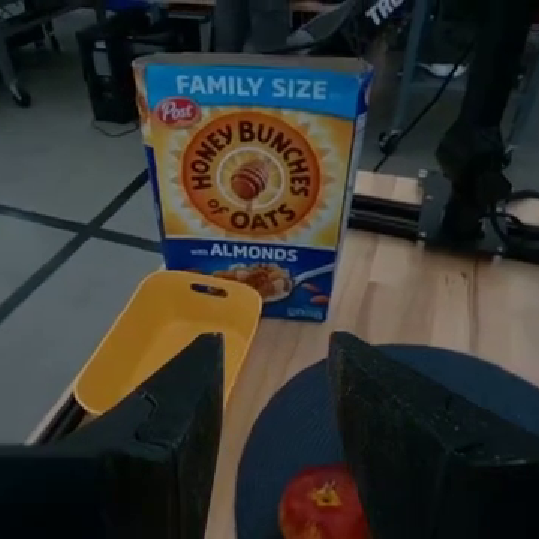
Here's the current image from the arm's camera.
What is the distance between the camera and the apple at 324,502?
37.3 cm
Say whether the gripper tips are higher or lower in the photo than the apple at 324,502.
higher
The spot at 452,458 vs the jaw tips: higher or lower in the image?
lower
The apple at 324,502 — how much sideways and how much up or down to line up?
right 5.3 cm and down 23.8 cm
